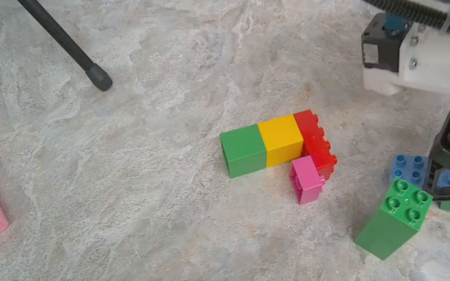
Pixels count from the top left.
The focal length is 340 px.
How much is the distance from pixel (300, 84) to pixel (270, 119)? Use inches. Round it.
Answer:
Roughly 2 in in a straight line.
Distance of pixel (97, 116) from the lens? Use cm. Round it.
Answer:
Roughly 39 cm.
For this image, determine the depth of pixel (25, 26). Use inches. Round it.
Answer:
Close to 19 in.
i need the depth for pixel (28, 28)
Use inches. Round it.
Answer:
Looks like 19 in.
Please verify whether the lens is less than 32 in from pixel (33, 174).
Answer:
Yes
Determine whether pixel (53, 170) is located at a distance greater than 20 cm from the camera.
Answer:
Yes
